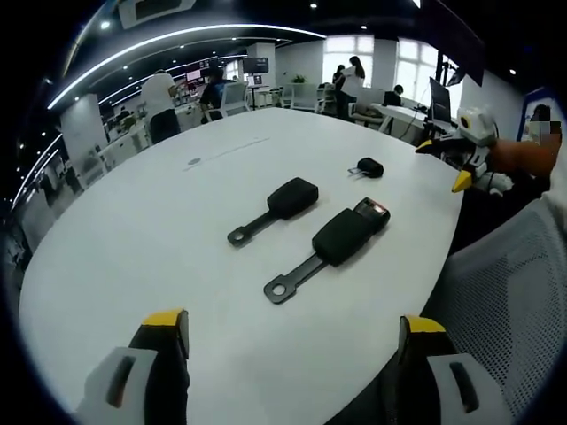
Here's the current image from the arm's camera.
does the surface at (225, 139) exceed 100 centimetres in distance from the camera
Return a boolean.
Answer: false
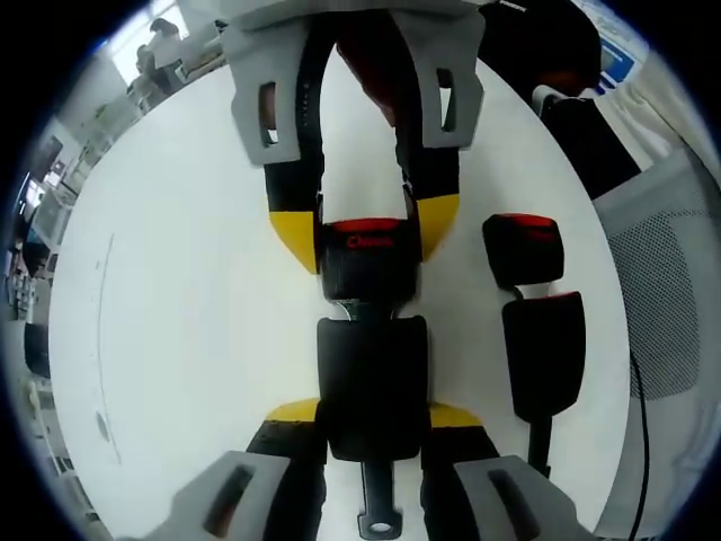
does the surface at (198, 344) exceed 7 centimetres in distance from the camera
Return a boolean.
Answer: true
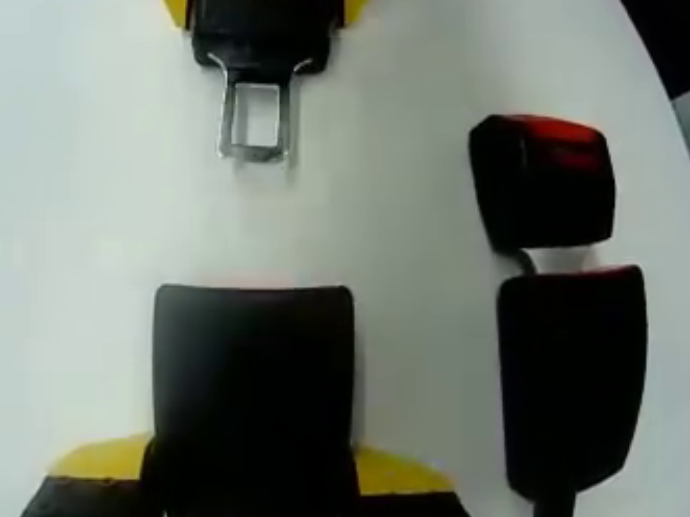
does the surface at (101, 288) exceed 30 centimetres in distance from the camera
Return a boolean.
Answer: false
